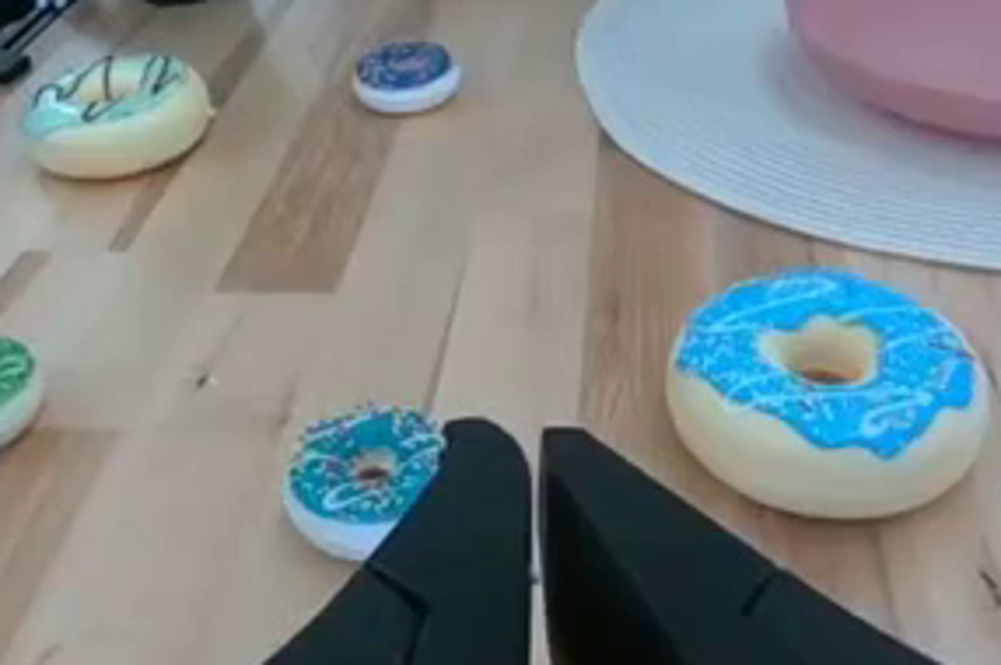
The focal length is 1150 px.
Input: To grasp the blue-iced donut at pixel (771, 411), what opening width is needed?
Options: 4.0 cm | 7.7 cm
Output: 7.7 cm
Input: Find the real distance, not the image one, between the blue donut at pixel (880, 411) and the blue-iced donut at pixel (771, 411).
Options: 1.6 cm | 7.4 cm | 4.4 cm | 2.6 cm
Output: 2.6 cm
Input: camera to the blue-iced donut at pixel (771, 411) distance pls
Options: 28.7 cm | 16.6 cm
Output: 28.7 cm
